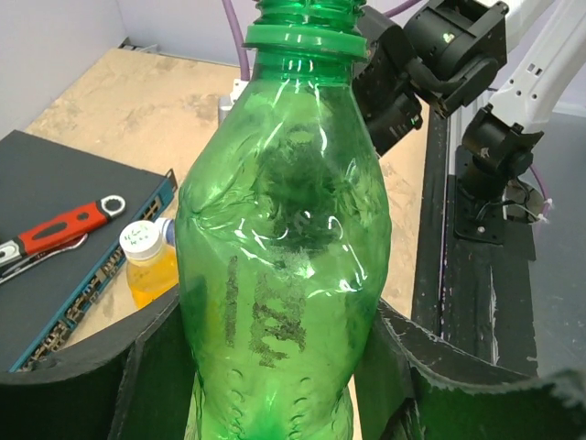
> What's the z-distance of the spot at pixel (222, 93) from the camera (mm)?
About 779 mm.
> Distance from camera: which is greater, the spot at pixel (197, 379) or the spot at pixel (10, 110)?
The spot at pixel (10, 110).
> Guess how far the spot at pixel (427, 122) is from the lens. I need it in mm.
About 735 mm.
